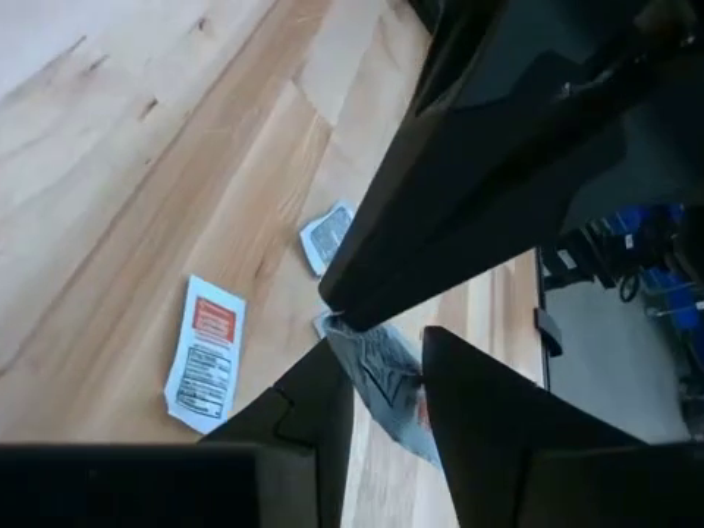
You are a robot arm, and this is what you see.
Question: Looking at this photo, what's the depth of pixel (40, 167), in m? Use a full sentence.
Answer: The z-distance from the camera to pixel (40, 167) is 0.17m.

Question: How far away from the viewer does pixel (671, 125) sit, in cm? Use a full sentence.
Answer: Seen from the camera, pixel (671, 125) lies at a depth of 7cm.

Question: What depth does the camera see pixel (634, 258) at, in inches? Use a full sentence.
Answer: From where the picture was taken, pixel (634, 258) is about 30in away.

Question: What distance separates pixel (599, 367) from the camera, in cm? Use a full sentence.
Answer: Looking through the camera, pixel (599, 367) is about 320cm away.

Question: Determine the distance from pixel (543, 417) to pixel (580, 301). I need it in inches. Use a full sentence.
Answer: The distance from pixel (543, 417) to pixel (580, 301) is 144in.

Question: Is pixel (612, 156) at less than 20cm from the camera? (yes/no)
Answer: Yes.

